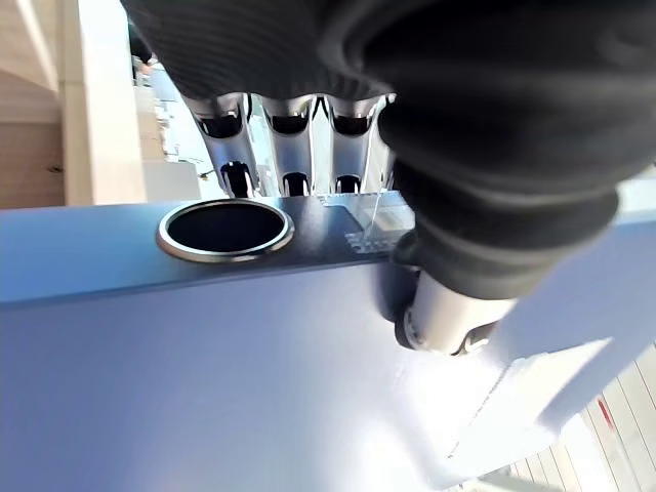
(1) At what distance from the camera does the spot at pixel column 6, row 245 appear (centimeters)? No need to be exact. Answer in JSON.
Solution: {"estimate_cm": 9}
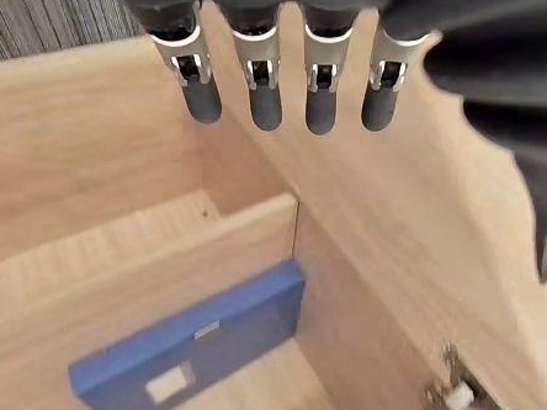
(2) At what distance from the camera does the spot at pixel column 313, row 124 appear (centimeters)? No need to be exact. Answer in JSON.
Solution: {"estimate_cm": 16}
